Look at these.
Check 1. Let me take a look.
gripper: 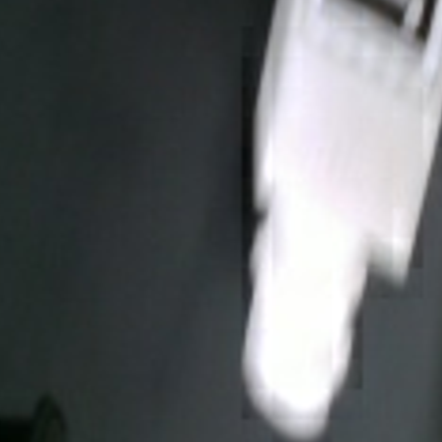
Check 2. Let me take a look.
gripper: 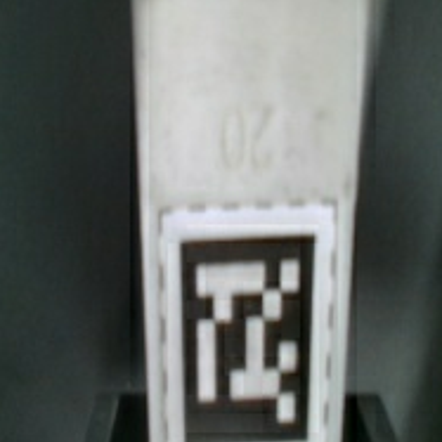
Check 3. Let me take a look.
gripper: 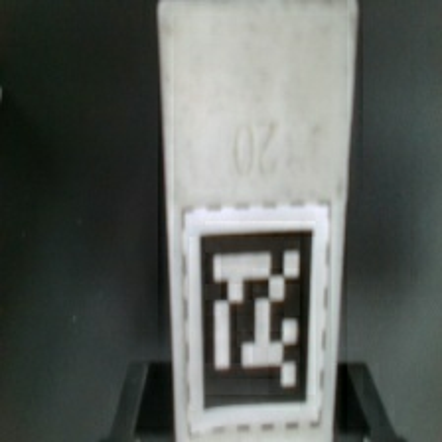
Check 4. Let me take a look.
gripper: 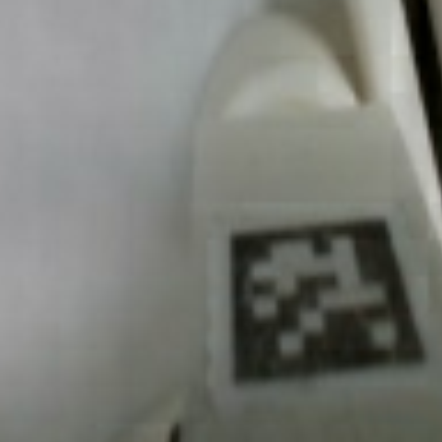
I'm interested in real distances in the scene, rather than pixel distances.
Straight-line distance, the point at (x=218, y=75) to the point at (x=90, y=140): 3 centimeters.
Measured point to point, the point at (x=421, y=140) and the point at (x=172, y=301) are 5 centimeters apart.
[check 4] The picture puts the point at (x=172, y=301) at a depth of 15 centimeters.
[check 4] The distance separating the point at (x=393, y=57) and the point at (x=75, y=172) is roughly 6 centimeters.
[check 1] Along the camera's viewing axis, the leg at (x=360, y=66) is 11 centimeters out.
